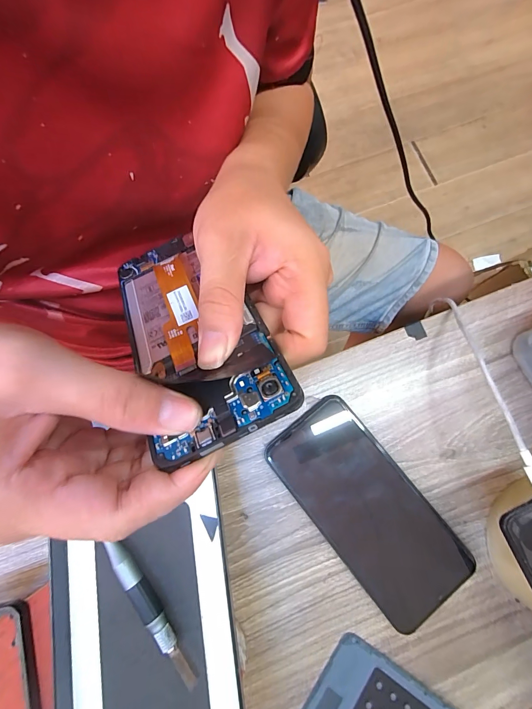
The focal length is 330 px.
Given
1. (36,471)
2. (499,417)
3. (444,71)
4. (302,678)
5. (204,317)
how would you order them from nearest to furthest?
(36,471), (204,317), (302,678), (499,417), (444,71)

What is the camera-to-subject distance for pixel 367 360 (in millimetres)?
275

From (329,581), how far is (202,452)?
0.175 meters

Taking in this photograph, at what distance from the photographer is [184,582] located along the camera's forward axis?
204 mm

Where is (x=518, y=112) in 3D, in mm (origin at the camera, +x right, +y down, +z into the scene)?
(972, -934, 1275)

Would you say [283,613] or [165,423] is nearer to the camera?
[165,423]

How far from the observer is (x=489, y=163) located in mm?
1186

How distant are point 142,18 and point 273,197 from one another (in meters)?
0.111

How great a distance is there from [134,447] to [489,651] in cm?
28.6

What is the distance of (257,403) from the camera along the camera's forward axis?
149 mm

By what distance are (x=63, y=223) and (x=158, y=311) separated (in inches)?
3.67

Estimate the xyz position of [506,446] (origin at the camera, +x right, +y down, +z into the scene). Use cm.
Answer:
(18.8, 7.2, 25.9)

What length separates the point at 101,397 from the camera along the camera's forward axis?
5.11 inches

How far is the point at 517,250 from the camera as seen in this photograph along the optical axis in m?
1.090

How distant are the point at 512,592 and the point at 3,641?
13.30 inches

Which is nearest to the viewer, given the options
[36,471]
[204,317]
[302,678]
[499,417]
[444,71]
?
[36,471]

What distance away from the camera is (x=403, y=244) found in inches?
19.72

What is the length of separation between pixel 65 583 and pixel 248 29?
367 mm

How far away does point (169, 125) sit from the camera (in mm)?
224

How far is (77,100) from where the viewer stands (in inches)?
6.96

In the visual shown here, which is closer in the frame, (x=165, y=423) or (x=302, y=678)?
(x=165, y=423)

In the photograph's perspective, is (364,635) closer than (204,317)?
No

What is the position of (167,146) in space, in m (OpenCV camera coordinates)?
(-0.069, -0.147, 0.234)
